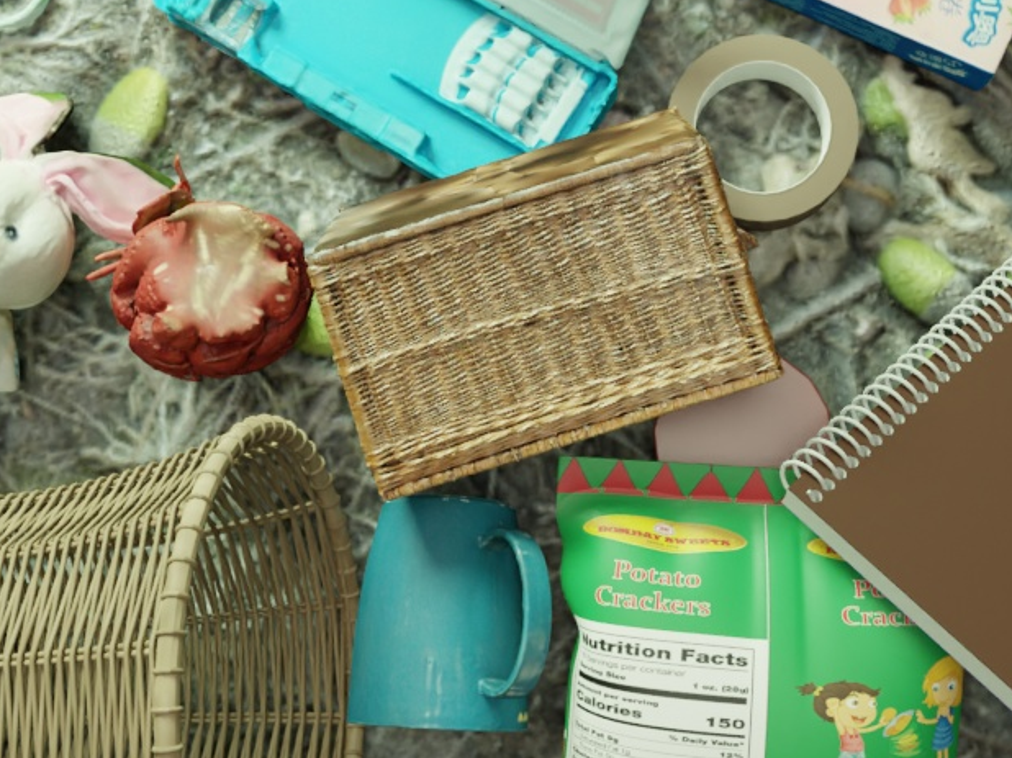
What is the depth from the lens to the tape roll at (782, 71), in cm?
74.6
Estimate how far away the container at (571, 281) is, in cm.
68.1
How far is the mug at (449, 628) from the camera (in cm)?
68.9
